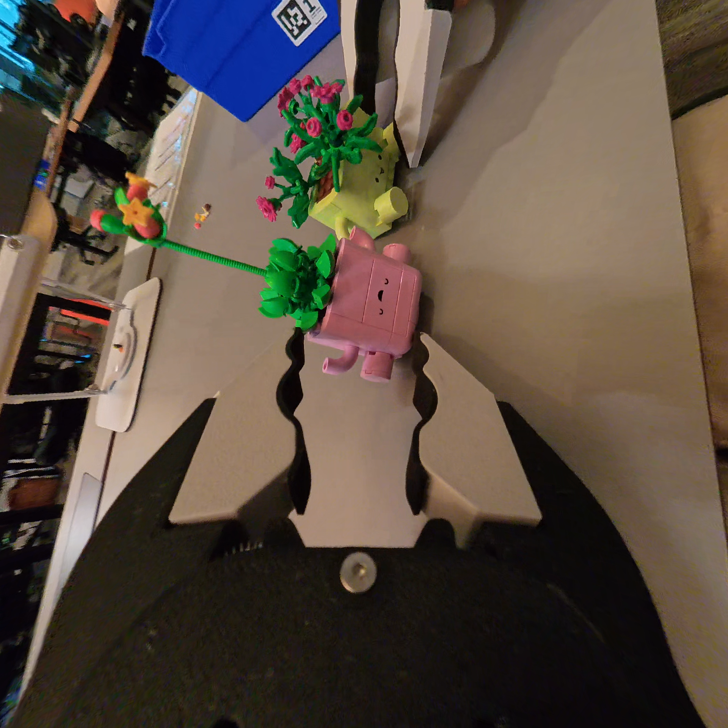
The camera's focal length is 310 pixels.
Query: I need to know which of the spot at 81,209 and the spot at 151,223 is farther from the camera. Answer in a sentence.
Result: That's the spot at 81,209.
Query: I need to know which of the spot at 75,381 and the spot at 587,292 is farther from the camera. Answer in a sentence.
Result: That's the spot at 75,381.
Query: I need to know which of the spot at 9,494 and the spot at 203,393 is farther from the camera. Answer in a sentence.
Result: That's the spot at 9,494.
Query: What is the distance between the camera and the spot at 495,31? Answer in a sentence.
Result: Its depth is about 0.180 m.
